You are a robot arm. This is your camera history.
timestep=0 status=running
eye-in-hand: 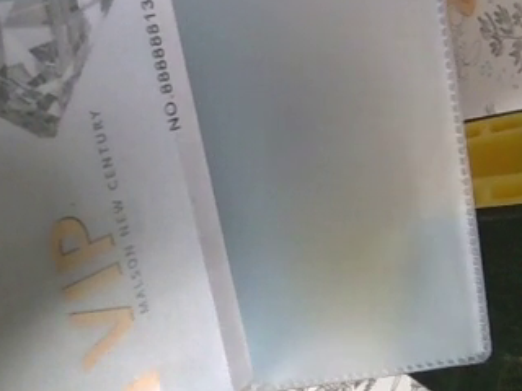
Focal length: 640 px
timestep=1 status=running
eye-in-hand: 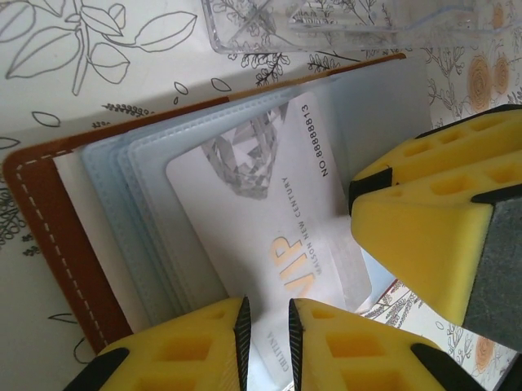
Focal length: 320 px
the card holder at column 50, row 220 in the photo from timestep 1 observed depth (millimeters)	72
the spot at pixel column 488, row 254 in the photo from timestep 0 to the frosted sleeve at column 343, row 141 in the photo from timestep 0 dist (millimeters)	40
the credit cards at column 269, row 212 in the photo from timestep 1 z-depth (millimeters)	96
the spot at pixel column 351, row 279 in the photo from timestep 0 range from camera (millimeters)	128
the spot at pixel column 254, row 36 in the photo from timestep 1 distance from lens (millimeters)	104
